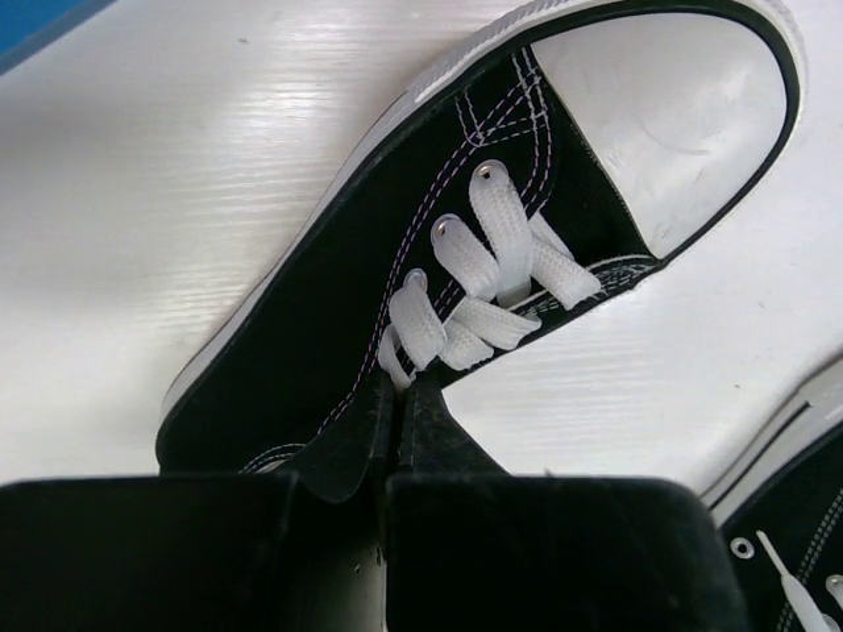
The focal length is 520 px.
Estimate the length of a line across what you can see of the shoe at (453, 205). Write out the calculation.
True span ≈ 8.9 cm
Edges: (396, 102), (529, 341)
Apparent span = √((529 - 396)² + (341 - 102)²) = 274 px
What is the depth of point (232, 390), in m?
0.212
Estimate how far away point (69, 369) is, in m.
0.218
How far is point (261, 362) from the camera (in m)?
0.205
